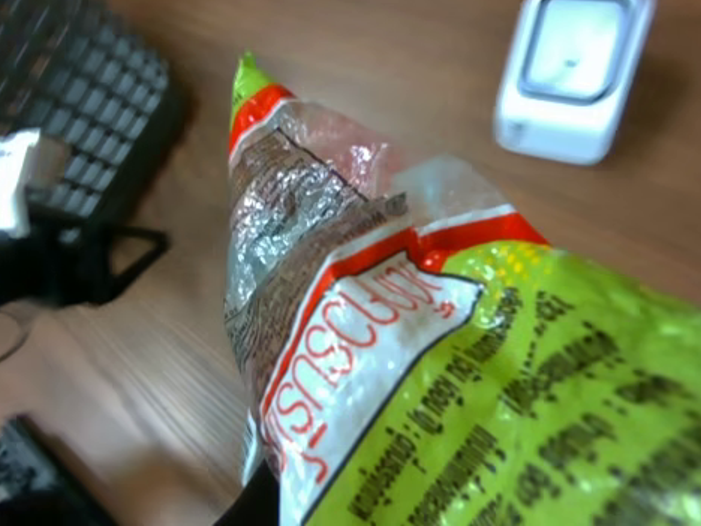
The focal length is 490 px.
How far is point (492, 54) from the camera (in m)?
0.48
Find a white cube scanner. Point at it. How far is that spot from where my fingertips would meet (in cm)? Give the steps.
Where the fingertips would meet: pixel (346, 433), depth: about 9.5 cm
White cube scanner: pixel (583, 23), depth: about 37.5 cm
Forward = object depth - fingertip depth = 37.5 - 9.5 = 28.0 cm
Right of the fingertips: about 18.4 cm
Down from the fingertips: about -21.5 cm
Total distance = sqrt(forward^2 + right^2 + down^2) = sqrt(28.0^2 + 18.4^2 + (-21.5)^2) = 39.8 cm
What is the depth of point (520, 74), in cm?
39.8
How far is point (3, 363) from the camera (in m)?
0.63
